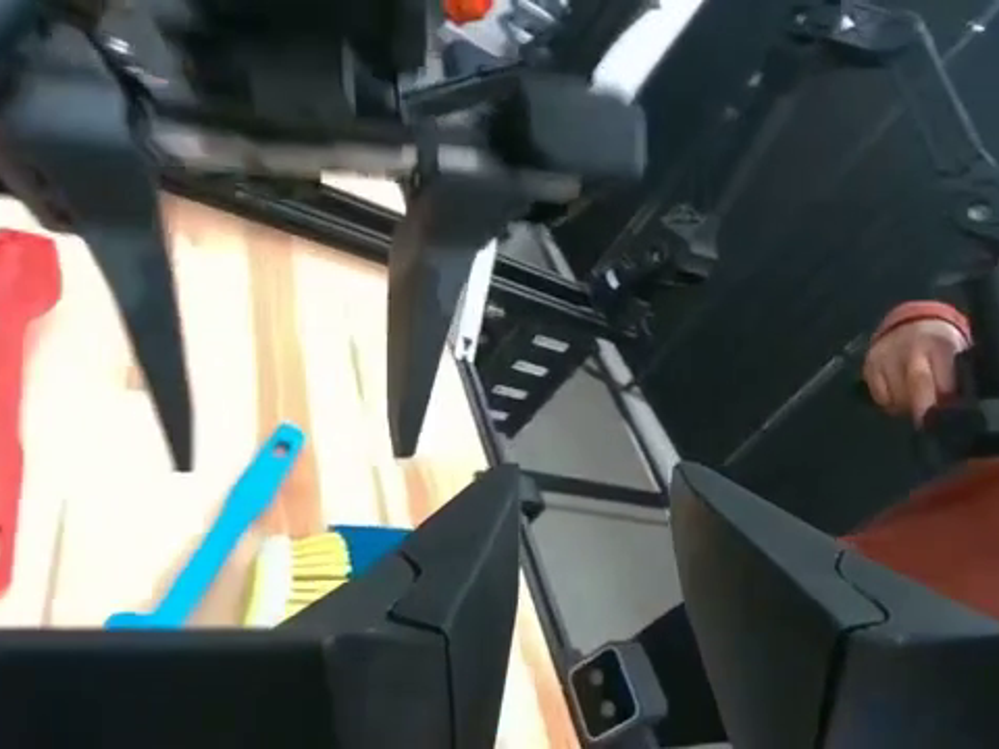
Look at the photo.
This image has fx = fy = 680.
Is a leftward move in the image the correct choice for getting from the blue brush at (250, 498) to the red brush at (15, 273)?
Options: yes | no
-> yes
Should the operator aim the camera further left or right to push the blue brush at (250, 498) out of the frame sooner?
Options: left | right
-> right
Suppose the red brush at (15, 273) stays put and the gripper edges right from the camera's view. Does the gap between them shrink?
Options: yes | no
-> no
